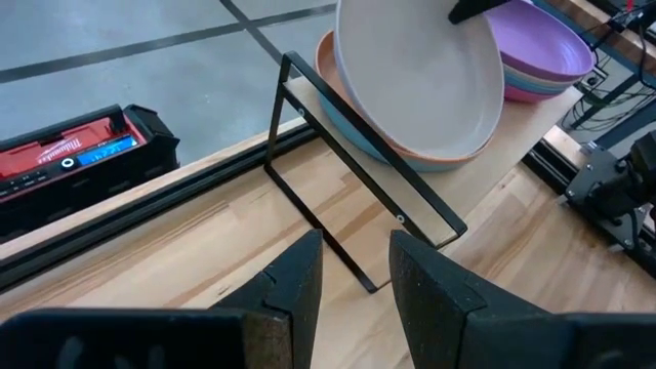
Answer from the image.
end-effector offset to the cream plate @ (420, 67) (centimeters; positive means right and up and forward): [8, 6, 24]
